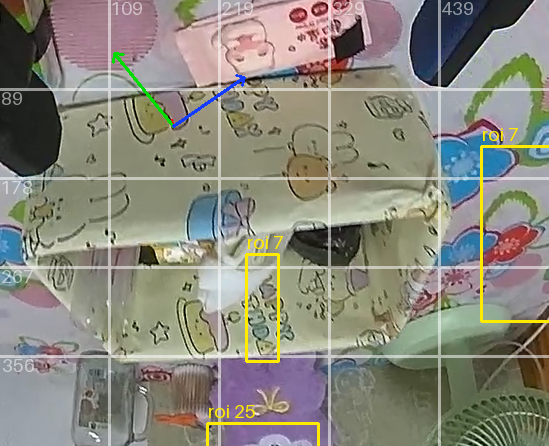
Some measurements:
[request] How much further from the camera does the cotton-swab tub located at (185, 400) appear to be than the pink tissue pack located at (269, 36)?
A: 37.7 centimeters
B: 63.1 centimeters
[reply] A: 37.7 centimeters
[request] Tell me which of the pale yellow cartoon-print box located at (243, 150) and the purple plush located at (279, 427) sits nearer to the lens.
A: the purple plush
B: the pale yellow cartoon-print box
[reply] B: the pale yellow cartoon-print box
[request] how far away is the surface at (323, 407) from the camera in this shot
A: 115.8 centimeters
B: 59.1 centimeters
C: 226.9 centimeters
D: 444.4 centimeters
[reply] B: 59.1 centimeters
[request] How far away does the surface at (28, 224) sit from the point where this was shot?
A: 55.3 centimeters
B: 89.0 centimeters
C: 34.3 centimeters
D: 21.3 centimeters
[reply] D: 21.3 centimeters
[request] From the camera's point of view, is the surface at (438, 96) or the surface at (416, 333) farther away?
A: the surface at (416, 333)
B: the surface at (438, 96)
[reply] A: the surface at (416, 333)
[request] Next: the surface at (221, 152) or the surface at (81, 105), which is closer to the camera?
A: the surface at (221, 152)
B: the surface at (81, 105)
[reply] A: the surface at (221, 152)
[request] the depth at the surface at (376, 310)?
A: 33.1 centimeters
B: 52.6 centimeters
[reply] A: 33.1 centimeters
